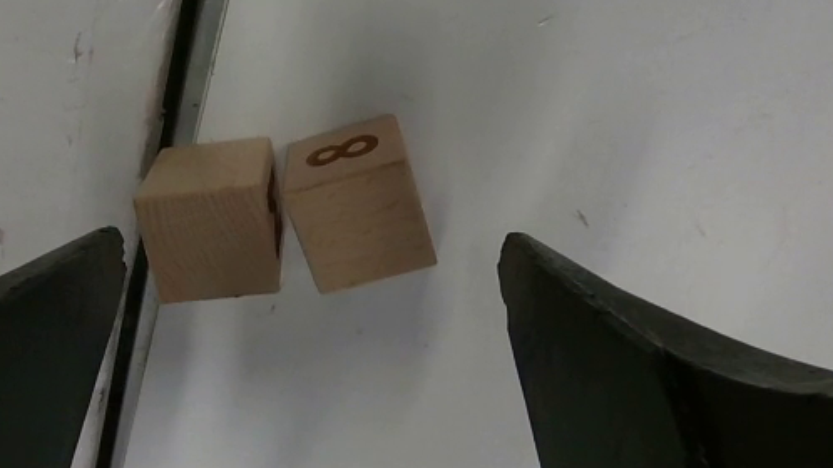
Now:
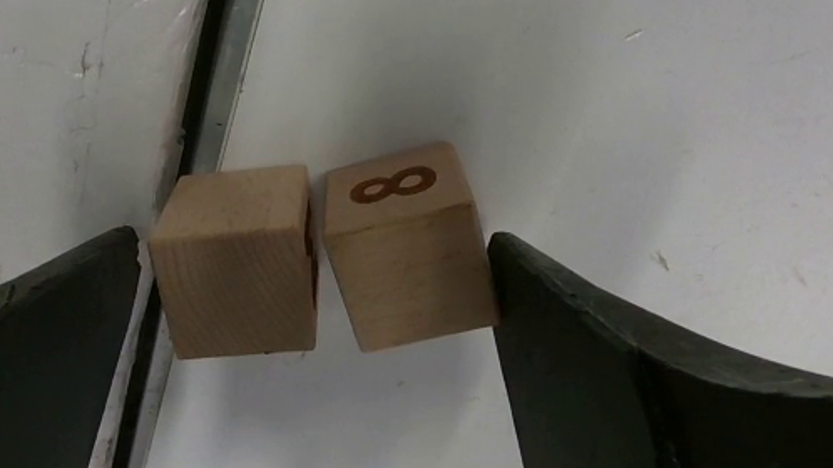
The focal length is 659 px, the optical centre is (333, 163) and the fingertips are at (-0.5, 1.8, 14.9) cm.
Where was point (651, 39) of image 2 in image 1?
[560, 24]
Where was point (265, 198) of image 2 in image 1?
[233, 163]
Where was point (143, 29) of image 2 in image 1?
[126, 20]
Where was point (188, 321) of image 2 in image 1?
[169, 269]
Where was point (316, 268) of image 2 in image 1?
[281, 224]
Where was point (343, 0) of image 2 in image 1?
out of view
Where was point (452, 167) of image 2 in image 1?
[393, 135]
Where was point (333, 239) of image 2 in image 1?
[289, 195]
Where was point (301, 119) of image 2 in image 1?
[265, 98]
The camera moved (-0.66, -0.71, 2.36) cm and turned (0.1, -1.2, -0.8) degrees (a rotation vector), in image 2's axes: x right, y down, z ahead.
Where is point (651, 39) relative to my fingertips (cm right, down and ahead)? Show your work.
Match in image 1: (560, 24)
Lens distortion: small
Corrected for the turn = (560, 24) rotated by (-0.1, 1.2, 0.8) degrees = (577, 27)
Parallax in x = 577 - 651 = -74 px
Pixels from centre = 577 - 333 = 244 px
Depth = (focal length × move right - pixels from centre × move ahead) / parallax = (659 × (-0.66) - 244 × 2.36) / (-74) = (-434.94 - 575.84) / (-74) = -1010.78 / (-74) = 13.7 cm
Right of the camera = (x - centre x) × depth / focal length = (651 - 333) × 13.7 / 659 = 6.6 cm
Down from the camera = (y - centre y) × depth / focal length = (39 - 163) × 13.7 / 659 = -2.6 cm
From the fingertips = (right, down, depth) - fingertips = (6.6, -2.6, 13.7) - (-0.5, 1.8, 14.9) = (7.1, -4.4, -1.2) cm
Between the fingers? no
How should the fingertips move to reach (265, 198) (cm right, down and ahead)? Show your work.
Match in image 1: (233, 163)
Lens distortion: small
Corrected for the turn = (233, 163) rotated by (-0.1, 1.2, 0.8) degrees = (247, 163)
Parallax in y = 163 - 198 = -35 px
Pixels from centre = 163 - 163 = 0 px
Depth = (focal length × move down - pixels from centre × move ahead) / parallax = (659 × (-0.71) - 0 × 2.36) / (-35) = (-467.89 - 0) / (-35) = -467.89 / (-35) = 13.4 cm
Right of the camera = (x - centre x) × depth / focal length = (265 - 333) × 13.4 / 659 = -1.4 cm
Down from the camera = (y - centre y) × depth / focal length = (198 - 163) × 13.4 / 659 = 0.7 cm
From the fingertips = (right, down, depth) - fingertips = (-1.4, 0.7, 13.4) - (-0.5, 1.8, 14.9) = (-0.9, -1.1, -1.5) cm
Between the fingers? no
